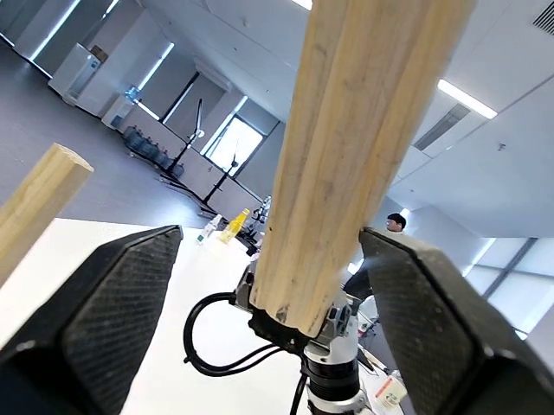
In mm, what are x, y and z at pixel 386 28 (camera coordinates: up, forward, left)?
(54, 73, -31)

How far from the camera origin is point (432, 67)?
0.257 feet

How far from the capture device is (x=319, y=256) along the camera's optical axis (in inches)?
4.46

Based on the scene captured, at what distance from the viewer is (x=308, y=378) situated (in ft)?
1.03

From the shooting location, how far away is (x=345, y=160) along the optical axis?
3.50 inches

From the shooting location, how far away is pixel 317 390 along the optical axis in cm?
29.9

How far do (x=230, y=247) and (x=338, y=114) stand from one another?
4.245 ft

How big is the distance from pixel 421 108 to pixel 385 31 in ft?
0.08

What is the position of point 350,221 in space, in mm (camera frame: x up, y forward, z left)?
(0, 98, -28)

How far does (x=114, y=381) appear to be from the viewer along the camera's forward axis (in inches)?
2.39

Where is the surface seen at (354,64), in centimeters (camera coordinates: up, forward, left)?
(4.7, 7.8, -2.3)

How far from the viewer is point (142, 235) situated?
0.08 metres

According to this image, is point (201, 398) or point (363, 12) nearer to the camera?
point (363, 12)

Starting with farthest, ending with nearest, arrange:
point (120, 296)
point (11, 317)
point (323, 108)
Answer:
point (11, 317), point (323, 108), point (120, 296)

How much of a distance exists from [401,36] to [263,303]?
0.12m

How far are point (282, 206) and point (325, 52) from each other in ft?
0.17

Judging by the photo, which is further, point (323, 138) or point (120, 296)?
point (323, 138)

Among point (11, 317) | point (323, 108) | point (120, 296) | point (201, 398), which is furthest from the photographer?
point (201, 398)

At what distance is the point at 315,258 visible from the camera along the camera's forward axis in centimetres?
11.4

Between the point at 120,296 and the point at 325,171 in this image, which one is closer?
the point at 120,296

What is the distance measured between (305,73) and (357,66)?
0.053ft

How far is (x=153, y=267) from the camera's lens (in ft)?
0.26
